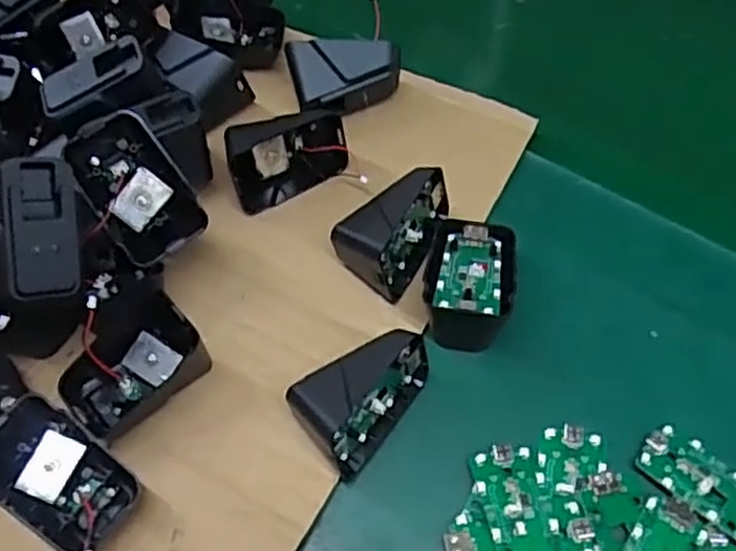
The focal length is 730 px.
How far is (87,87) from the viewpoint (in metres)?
0.40

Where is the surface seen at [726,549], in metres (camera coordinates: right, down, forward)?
(0.159, 0.121, 0.325)

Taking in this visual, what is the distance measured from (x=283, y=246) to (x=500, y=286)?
0.13 metres

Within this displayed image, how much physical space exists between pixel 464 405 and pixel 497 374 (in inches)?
0.95

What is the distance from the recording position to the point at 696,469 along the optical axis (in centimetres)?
34.0

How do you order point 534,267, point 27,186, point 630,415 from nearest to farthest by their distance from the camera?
point 27,186 → point 630,415 → point 534,267

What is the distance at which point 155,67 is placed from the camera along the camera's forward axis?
44.2cm

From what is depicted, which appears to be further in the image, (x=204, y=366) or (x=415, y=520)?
(x=204, y=366)

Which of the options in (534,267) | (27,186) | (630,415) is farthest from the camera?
(534,267)

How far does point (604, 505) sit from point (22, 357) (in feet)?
0.98

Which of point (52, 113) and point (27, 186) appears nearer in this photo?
point (27, 186)

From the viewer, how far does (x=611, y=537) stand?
0.32 meters

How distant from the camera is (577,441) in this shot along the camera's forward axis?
1.157ft

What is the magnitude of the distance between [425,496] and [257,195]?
196mm

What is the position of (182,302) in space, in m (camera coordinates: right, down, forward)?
(-0.101, 0.015, 0.400)

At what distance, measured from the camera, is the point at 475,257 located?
15.06 inches

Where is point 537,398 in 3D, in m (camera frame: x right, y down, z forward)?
(0.084, 0.061, 0.364)

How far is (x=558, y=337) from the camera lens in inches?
14.91

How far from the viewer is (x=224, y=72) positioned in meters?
0.43

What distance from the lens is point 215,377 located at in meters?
0.38

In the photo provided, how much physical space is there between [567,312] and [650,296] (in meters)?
0.04

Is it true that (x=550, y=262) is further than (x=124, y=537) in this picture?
Yes

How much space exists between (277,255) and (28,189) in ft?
0.45
